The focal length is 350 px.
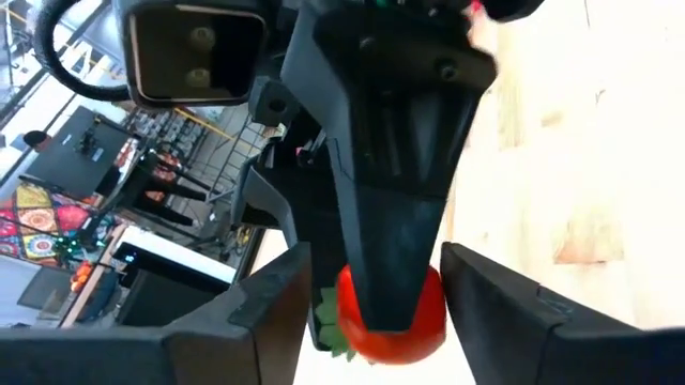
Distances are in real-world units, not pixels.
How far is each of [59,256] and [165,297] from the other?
122.9cm

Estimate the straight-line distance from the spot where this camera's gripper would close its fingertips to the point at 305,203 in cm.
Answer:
4.5

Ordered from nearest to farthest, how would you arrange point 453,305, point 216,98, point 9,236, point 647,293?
point 453,305 → point 216,98 → point 647,293 → point 9,236

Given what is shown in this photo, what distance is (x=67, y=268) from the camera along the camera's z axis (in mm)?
3018

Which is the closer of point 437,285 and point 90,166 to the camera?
point 437,285

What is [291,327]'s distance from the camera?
80 millimetres

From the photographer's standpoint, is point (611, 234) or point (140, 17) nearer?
point (140, 17)

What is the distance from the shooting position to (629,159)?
0.255m

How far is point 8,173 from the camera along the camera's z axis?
11.822 ft

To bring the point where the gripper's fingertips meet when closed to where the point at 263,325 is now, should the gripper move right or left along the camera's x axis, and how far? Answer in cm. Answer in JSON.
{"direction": "left", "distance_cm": 2.5}

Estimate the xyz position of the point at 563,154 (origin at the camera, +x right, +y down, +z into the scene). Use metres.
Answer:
(0.188, -0.036, 0.296)

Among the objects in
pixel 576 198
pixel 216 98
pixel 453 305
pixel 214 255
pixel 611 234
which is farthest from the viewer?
pixel 214 255

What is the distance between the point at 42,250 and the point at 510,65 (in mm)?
4735

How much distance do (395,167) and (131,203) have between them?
3473mm

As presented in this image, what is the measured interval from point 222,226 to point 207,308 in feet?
11.532

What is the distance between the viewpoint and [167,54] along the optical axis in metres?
0.122

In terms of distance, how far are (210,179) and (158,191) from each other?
0.691 m

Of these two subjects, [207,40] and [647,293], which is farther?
[647,293]

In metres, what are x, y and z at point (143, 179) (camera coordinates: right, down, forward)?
(-1.765, -0.147, 3.013)

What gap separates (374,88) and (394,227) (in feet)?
0.127

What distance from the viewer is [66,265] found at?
301.5cm

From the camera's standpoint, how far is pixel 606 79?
0.301 meters

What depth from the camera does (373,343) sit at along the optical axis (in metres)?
0.094

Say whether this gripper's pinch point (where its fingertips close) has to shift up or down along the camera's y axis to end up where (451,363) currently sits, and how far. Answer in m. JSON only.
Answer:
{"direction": "down", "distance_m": 0.116}

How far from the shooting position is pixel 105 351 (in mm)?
35

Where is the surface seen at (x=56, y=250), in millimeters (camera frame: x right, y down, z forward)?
(-2581, 490, 3055)

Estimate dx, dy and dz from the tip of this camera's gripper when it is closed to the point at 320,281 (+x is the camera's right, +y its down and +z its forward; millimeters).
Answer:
(-19, 11, 11)
